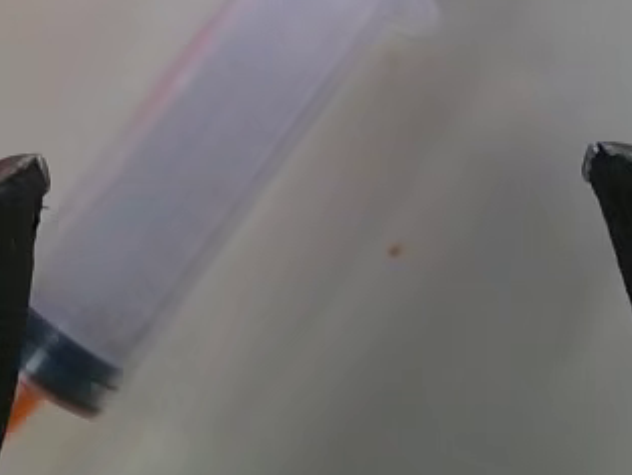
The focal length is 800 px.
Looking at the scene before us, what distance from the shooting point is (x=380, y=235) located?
184mm

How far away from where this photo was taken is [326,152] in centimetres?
19.1

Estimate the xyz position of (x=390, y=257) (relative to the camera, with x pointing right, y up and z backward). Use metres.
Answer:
(0.016, -0.004, -0.181)

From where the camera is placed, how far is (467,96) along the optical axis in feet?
0.63

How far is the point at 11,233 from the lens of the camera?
0.08m

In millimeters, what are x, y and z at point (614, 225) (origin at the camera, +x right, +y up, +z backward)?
(36, 2, -102)

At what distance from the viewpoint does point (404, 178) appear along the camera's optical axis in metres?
0.19

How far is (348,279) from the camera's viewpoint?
0.18 metres

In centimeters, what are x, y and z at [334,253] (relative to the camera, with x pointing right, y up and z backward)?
(0.4, -0.3, -18.4)

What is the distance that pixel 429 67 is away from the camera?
195 mm

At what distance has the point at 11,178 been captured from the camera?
0.273 feet

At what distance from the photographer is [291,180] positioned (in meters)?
0.19
